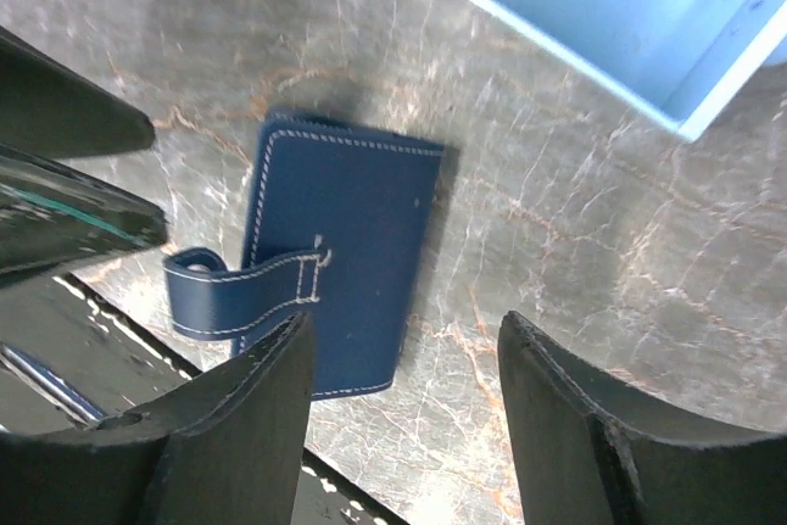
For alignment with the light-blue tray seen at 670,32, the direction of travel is right.
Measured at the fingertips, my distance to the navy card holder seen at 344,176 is 65mm.
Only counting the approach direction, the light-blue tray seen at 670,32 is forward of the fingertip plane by 94mm.
